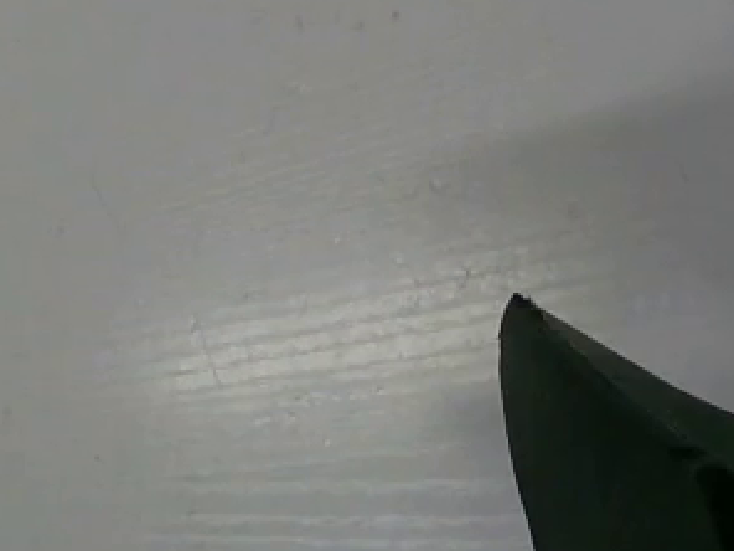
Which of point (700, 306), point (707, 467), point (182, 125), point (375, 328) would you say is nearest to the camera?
point (707, 467)

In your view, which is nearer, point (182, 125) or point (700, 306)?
point (700, 306)

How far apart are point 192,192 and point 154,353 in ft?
0.149

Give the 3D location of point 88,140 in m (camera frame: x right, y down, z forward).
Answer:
(-0.084, -0.041, 0.285)

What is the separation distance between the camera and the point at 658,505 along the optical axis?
97mm

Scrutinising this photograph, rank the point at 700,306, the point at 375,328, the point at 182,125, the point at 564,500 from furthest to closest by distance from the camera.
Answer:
the point at 182,125 > the point at 375,328 > the point at 700,306 > the point at 564,500

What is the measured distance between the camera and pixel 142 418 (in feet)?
0.867

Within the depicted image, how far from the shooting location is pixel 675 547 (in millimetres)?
94

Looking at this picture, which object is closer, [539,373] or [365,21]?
[539,373]

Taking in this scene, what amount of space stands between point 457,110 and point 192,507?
4.79 inches

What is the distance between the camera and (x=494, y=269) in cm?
22.6

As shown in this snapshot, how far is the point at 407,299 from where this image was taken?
0.769 ft

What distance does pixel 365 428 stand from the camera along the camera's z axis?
0.236m

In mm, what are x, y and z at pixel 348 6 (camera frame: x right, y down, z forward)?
(-5, -70, 250)

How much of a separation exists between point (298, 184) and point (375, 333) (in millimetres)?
44

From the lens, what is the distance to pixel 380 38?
24.5 cm

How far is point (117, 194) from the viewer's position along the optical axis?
27.8 centimetres

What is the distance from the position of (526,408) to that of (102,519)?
0.165m

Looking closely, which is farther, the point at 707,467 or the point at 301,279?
the point at 301,279

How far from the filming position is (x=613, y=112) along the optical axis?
218 millimetres

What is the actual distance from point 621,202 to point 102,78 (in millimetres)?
157

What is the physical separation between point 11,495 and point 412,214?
0.148 metres

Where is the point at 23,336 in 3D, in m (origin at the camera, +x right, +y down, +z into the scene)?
(-0.104, 0.019, 0.288)
